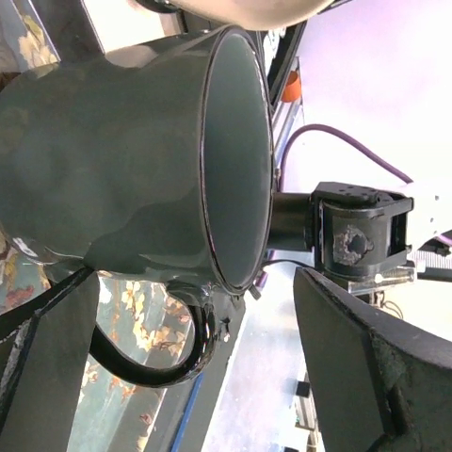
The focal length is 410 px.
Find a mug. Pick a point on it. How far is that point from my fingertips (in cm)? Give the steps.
Where the fingertips would meet: pixel (195, 279), depth ~ 14.9 cm
Mug: pixel (153, 110), depth ~ 10.9 cm
Ahead = object depth - fingertip depth = 10.9 - 14.9 = -4.0 cm
Right of the fingertips ~ -1.1 cm
Down from the fingertips ~ -5.0 cm
Distance = sqrt(ahead**2 + right**2 + down**2) = sqrt((-4.0)**2 + (-1.1)**2 + (-5.0)**2) = 6.5 cm
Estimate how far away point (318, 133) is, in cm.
70.5
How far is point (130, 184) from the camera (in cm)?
11.3
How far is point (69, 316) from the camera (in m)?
0.11
